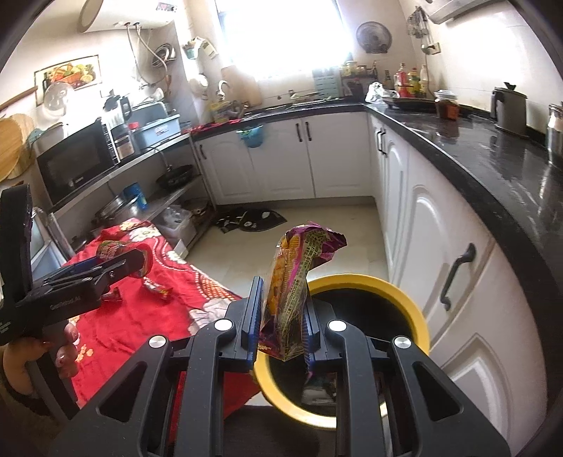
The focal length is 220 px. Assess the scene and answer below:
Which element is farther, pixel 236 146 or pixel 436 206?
pixel 236 146

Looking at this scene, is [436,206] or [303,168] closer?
[436,206]

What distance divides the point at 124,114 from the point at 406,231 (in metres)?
1.52

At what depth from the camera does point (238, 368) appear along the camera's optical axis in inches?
2.49

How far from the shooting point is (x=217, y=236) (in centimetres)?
158.5

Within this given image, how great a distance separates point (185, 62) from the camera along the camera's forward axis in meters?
1.34

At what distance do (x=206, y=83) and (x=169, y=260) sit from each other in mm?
1832

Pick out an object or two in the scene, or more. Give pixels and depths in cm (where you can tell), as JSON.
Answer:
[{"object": "bin", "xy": [405, 299], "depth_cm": 30.4}, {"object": "black countertop", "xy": [493, 165]}]

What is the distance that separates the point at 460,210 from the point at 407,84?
1.33 meters

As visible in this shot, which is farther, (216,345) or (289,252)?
(289,252)

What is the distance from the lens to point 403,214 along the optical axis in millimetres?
581

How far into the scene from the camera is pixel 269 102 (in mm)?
1695

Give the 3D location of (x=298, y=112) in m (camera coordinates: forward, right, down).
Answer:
(1.199, 0.113, -0.739)

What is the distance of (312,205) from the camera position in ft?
5.24

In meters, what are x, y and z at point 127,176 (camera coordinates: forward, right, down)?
(1.297, -1.147, -0.407)

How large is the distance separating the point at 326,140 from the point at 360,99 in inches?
21.13

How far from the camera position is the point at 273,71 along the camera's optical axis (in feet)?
5.04

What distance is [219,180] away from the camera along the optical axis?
165.8cm
